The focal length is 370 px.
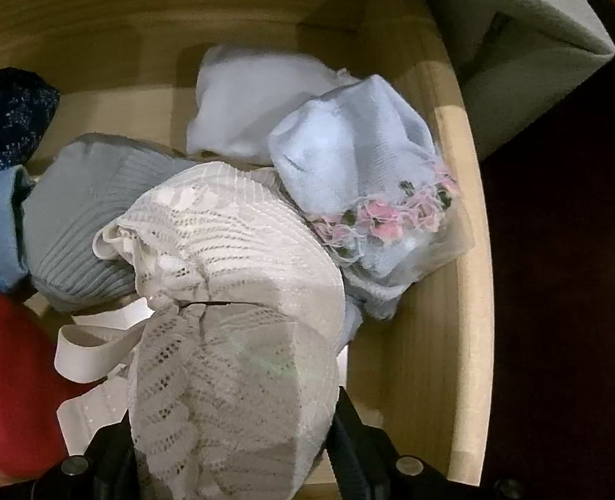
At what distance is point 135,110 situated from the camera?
187mm

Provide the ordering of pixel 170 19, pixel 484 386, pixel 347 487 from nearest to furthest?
pixel 347 487
pixel 484 386
pixel 170 19

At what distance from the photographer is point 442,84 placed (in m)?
0.135

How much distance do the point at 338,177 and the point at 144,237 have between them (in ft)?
0.216

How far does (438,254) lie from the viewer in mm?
123

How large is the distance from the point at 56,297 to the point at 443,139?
0.166 metres

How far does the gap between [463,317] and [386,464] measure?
0.187 feet

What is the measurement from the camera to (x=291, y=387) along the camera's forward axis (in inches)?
3.76

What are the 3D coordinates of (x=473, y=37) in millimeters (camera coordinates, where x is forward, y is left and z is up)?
(136, -76, 95)

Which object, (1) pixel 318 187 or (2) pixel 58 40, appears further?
(2) pixel 58 40

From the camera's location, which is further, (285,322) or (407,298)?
(407,298)

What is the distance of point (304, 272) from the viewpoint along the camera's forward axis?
12.4 cm

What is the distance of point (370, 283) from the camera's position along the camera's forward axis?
12.9 centimetres

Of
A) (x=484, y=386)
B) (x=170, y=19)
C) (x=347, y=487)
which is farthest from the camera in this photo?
(x=170, y=19)

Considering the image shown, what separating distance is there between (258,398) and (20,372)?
9.4 centimetres

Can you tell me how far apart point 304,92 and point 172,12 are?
130mm

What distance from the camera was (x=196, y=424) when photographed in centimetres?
8.4

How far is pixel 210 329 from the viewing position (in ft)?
0.327

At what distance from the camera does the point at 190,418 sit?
0.084 metres

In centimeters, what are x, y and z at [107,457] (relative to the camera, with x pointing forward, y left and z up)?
(6.8, 4.5, -4.7)

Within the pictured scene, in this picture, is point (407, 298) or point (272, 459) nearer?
point (272, 459)

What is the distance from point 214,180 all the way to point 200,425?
0.264ft

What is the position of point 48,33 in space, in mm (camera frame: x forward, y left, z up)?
(189, 171, 165)
